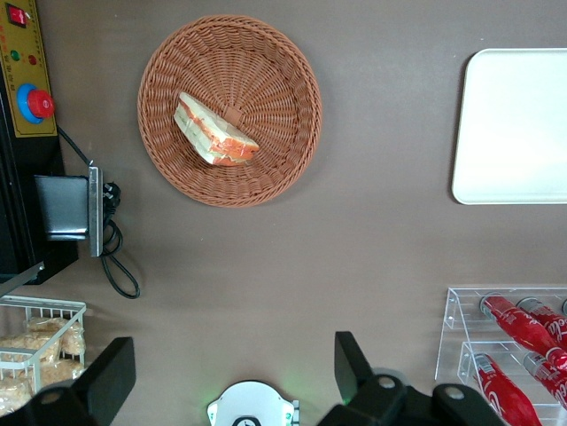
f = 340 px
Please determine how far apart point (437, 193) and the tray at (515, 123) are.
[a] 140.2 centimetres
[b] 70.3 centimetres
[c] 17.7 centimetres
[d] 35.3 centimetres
c
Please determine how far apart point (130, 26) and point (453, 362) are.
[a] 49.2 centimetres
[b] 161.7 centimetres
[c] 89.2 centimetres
c
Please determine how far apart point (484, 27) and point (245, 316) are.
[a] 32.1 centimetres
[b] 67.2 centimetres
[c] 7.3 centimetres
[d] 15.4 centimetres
b
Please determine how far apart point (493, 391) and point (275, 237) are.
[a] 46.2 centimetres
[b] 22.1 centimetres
a
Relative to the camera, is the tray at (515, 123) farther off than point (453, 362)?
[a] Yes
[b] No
b
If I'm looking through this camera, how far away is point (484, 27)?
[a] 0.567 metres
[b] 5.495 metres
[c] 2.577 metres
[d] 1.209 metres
a
